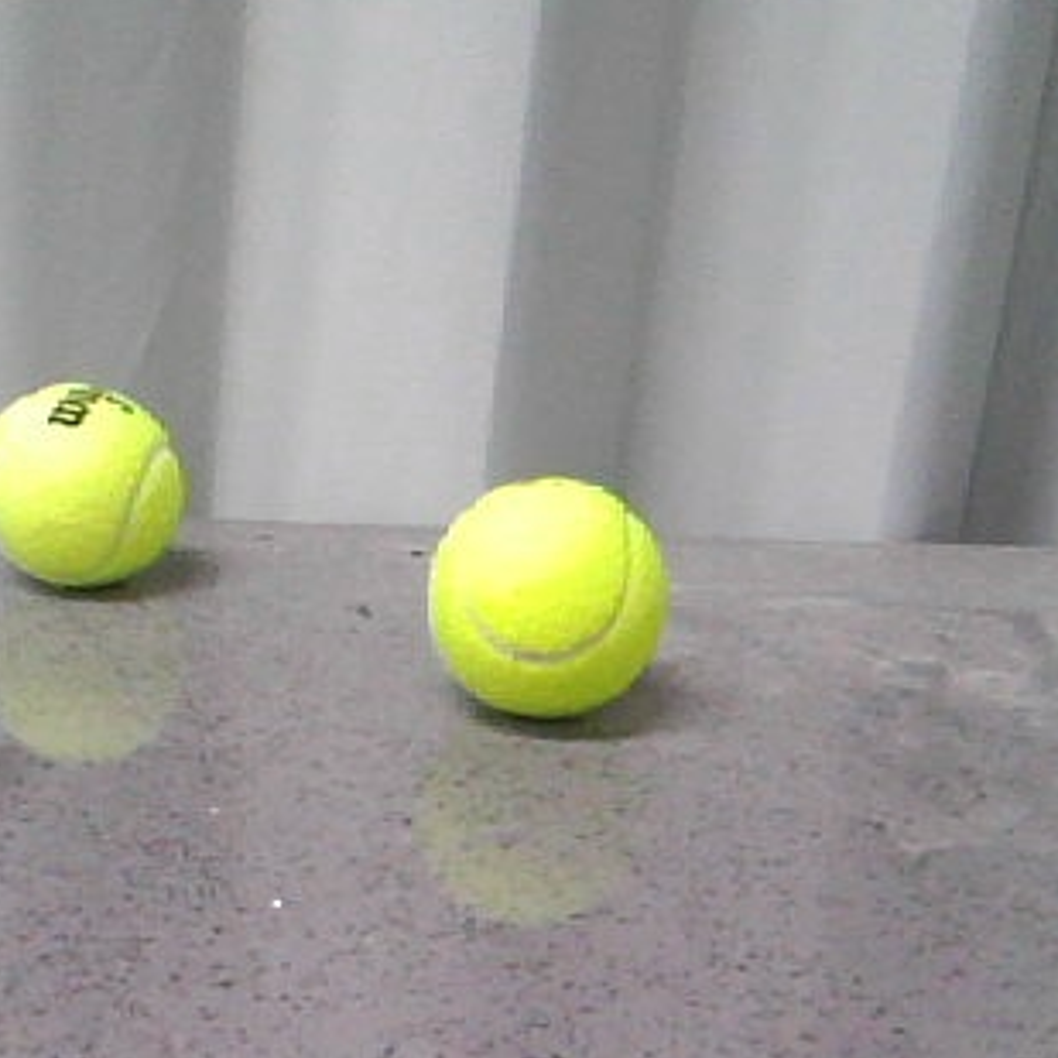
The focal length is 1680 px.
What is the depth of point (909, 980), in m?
0.350
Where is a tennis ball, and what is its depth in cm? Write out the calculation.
Pixel: (549, 576)
Edges: (547, 477), (547, 717)
Size in pixels = 717 - 477 = 240 px
Real size: about 6.6 cm
Distance from the camera = focal length * real size / size in pixels = 1680 * 6.6 / 240 = 46.2 cm
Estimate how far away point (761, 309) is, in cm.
64.7
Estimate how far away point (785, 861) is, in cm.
39.9
